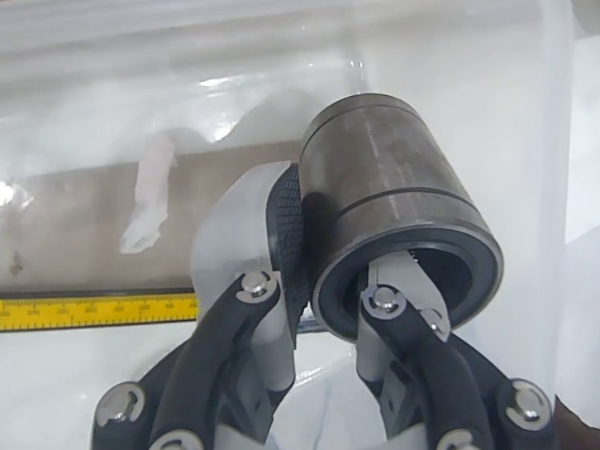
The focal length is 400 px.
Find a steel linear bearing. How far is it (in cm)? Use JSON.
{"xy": [390, 188], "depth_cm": 10.8}
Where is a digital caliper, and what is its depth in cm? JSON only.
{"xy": [7, 313], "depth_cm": 14.6}
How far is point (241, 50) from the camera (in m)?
0.17
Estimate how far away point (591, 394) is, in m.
1.75
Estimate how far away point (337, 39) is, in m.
0.19
